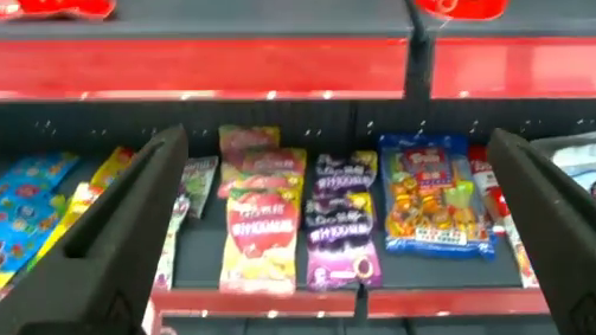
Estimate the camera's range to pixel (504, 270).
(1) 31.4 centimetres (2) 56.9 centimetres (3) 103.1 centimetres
(2) 56.9 centimetres
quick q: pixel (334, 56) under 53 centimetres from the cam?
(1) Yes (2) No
(1) Yes
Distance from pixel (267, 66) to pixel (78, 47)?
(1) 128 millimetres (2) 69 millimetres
(1) 128 millimetres
